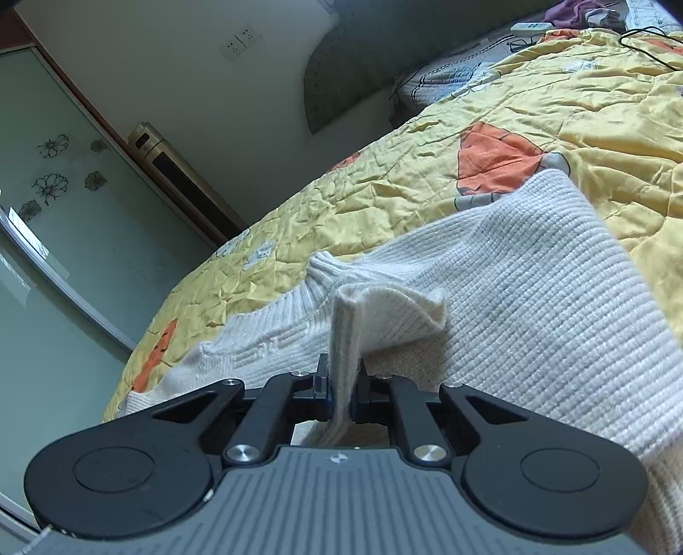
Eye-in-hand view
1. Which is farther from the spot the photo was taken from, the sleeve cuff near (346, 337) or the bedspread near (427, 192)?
The bedspread.
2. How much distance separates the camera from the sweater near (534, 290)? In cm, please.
11.9 cm.
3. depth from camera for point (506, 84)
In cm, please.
36.9 cm.
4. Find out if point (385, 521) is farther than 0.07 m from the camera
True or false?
False.
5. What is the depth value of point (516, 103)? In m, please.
0.312 m.
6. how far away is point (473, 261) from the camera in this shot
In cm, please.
16.2 cm.
